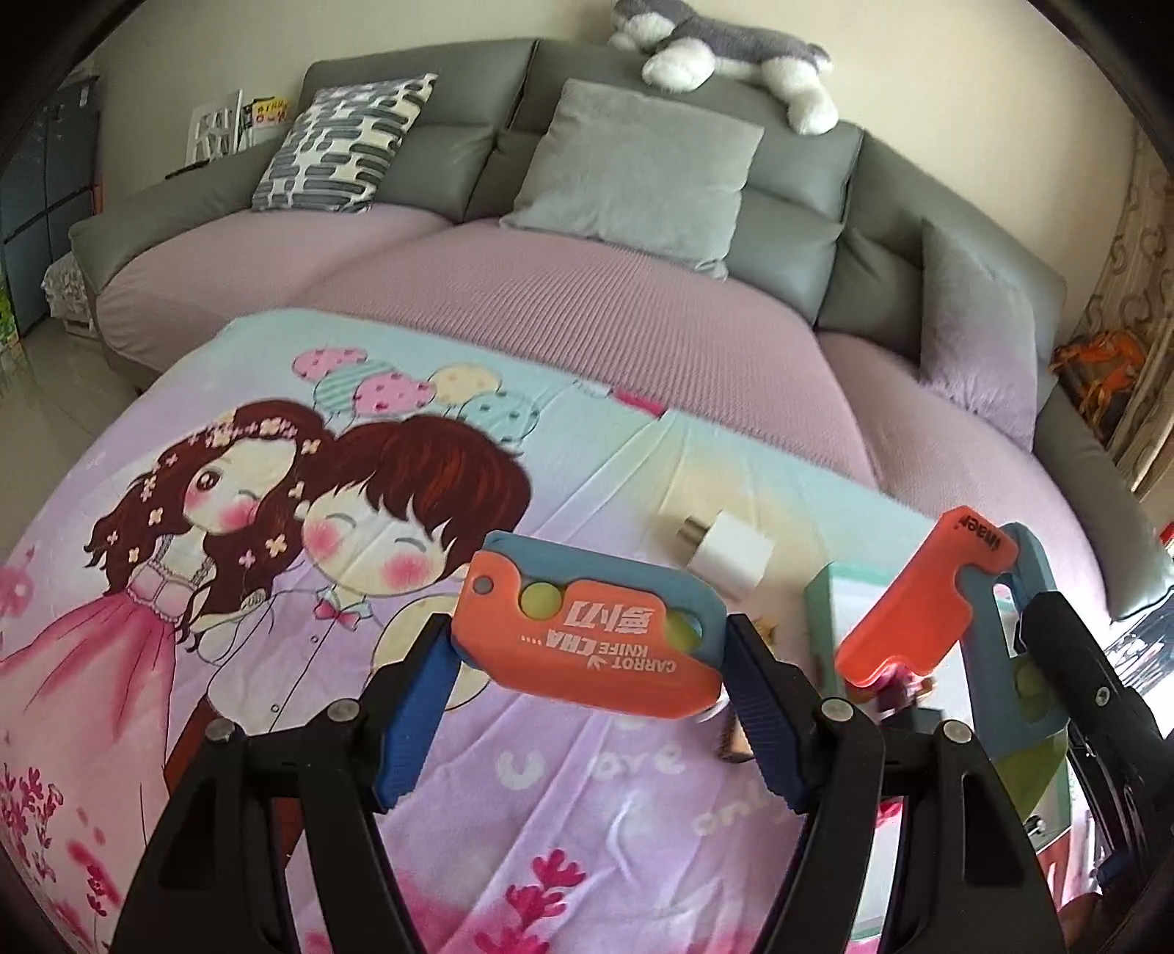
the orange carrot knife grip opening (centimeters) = 3.8
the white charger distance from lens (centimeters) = 25.7
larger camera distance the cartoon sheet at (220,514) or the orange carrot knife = cartoon sheet
